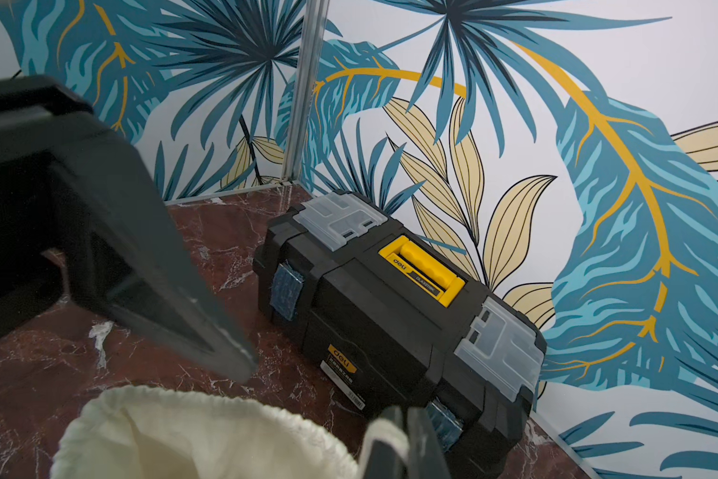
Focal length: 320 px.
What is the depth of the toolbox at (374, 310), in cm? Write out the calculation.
Actual span ~ 38.5 cm
Opposite edges: (268, 227), (524, 427)
Span in the image = sqrt((524 - 268)**2 + (427 - 227)**2) = 325 px
Depth = focal length * actual span / span in the image = 320 * 38.5 / 325 = 37.9 cm
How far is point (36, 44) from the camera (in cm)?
43.7
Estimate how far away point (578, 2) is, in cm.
42.8
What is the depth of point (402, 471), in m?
0.073
